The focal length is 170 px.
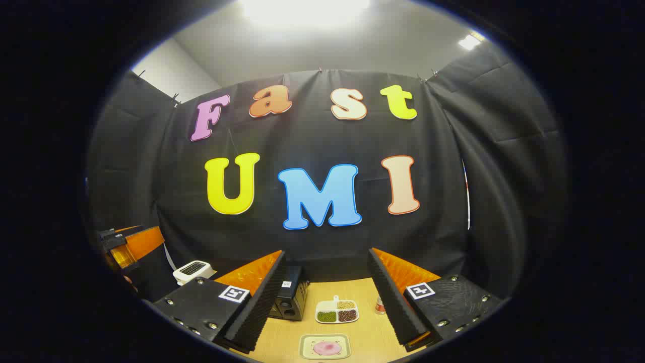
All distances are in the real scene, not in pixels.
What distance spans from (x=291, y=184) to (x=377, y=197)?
0.372 metres

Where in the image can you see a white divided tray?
(337, 311)

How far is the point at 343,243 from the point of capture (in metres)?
0.659

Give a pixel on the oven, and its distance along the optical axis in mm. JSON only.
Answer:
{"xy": [289, 300], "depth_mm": 355}

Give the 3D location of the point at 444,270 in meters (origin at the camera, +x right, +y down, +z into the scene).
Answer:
(0.686, 0.549, 0.582)

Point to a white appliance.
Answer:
[193,271]

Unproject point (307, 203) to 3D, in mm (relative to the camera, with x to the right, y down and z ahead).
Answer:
(-66, 86, 663)

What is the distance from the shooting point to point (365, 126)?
2.262 ft

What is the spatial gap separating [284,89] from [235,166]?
1.787 feet

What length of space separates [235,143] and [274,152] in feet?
0.742

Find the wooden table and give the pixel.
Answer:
(368, 333)

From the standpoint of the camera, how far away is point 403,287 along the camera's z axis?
7.3 centimetres

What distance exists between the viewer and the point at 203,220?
0.631m

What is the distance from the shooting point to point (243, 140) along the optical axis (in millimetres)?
685

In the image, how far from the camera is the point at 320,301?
51.5 cm

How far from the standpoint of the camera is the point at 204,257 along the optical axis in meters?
0.599

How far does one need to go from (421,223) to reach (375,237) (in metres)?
0.241

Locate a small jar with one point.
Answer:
(380, 305)

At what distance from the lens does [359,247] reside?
0.655 m
